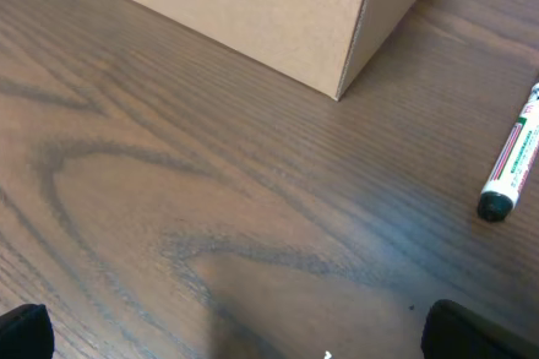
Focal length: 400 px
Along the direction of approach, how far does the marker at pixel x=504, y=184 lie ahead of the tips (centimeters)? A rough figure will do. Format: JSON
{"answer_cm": 10}
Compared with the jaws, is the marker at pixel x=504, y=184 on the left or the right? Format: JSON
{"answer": "right"}
